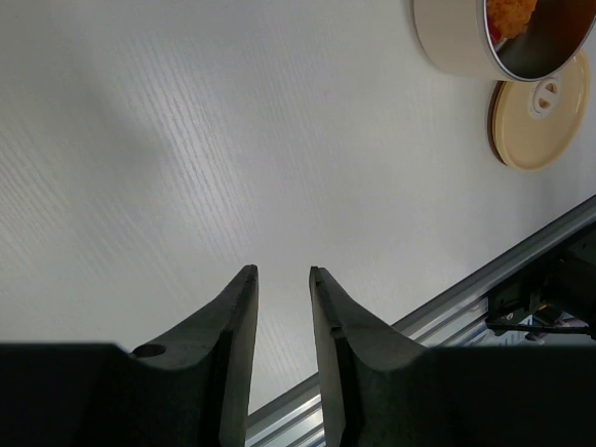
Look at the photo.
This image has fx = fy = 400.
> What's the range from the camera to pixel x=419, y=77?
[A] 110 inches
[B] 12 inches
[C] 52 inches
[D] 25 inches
[B]
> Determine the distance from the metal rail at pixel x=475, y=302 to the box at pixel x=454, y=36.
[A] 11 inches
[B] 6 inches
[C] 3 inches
[A]
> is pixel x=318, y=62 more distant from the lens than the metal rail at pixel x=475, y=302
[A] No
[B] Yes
[A]
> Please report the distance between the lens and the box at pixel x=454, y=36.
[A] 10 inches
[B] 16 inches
[A]
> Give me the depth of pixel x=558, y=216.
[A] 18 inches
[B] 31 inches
[A]
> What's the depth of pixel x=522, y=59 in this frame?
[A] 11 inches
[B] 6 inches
[A]
